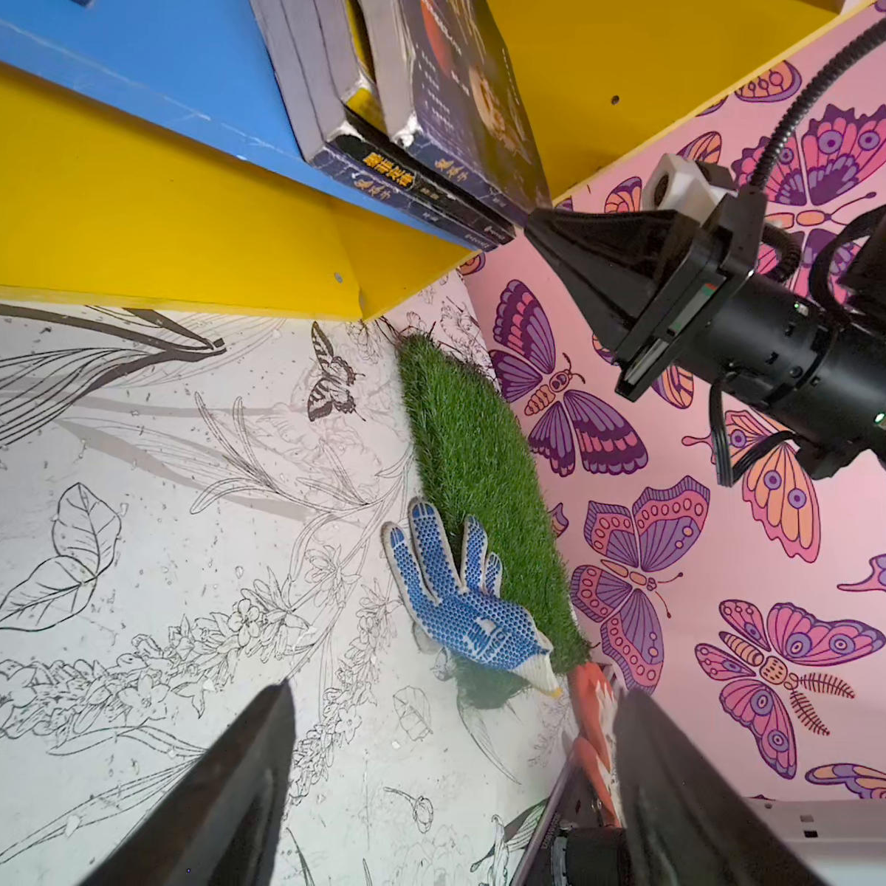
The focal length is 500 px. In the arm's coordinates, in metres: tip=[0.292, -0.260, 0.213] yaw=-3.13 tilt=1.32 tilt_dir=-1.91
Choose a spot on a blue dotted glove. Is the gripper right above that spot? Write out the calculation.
Blue dotted glove: at (464, 599)
Spot straight below the gripper: (10, 796)
Offset right in the picture ≈ 0.245 m
Offset up in the picture ≈ 0.138 m
Picture right, in the arm's axes = (cos(yaw), sin(yaw)) = (cos(-3.13), sin(-3.13)) = (-1.000, -0.012)
Picture up, in the arm's axes = (-sin(yaw), cos(yaw)) = (0.012, -1.000)
Move = offset right · picture right + offset up · picture up = 0.245 · (-1.000, -0.012) + 0.138 · (0.012, -1.000) = (-0.243, -0.141) m
Goal = tip + move = (0.292, -0.260) + (-0.243, -0.141) = (0.049, -0.401) m
Length of the move = √((-0.243)² + (-0.141)²) = 0.281 m
Lined up (within 0.02 m)? 0.281 ≥ 0.02, so no
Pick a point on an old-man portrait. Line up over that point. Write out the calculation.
Old-man portrait: at (490, 111)
Spot straight below the gripper: (10, 796)
Offset right in the picture ≈ 0.028 m
Offset up in the picture ≈ 0.314 m
Picture right, in the arm's axes = (cos(yaw), sin(yaw)) = (cos(-3.13), sin(-3.13)) = (-1.000, -0.012)
Picture up, in the arm's axes = (-sin(yaw), cos(yaw)) = (0.012, -1.000)
Move = offset right · picture right + offset up · picture up = 0.028 · (-1.000, -0.012) + 0.314 · (0.012, -1.000) = (-0.024, -0.314) m
Goal = tip + move = (0.292, -0.260) + (-0.024, -0.314) = (0.268, -0.574) m
Length of the move = √((-0.024)² + (-0.314)²) = 0.315 m
Lined up to begin with (within 0.02 m)? 0.315 ≥ 0.02, so no
